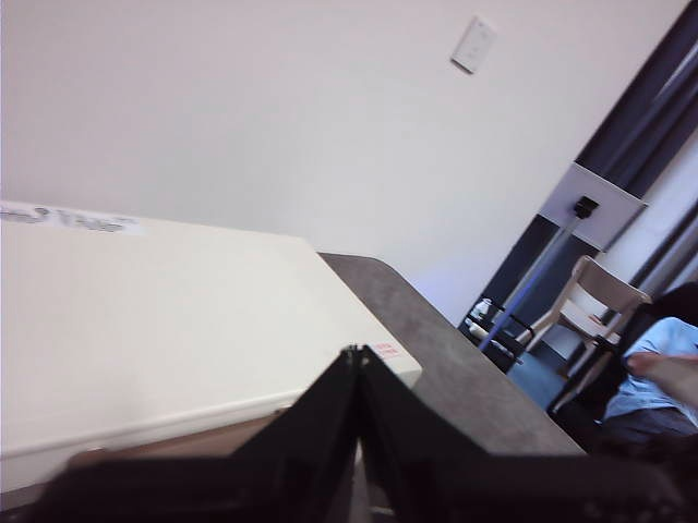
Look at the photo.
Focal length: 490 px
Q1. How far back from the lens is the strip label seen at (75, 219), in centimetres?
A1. 34.8 centimetres

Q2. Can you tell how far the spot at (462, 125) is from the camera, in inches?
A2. 40.7 inches

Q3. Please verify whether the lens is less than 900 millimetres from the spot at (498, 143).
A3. no

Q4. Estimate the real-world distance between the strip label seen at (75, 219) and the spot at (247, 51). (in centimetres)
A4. 41.5 centimetres

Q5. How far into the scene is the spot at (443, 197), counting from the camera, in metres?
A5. 1.139 metres

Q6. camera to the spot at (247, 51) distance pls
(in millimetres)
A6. 672 millimetres

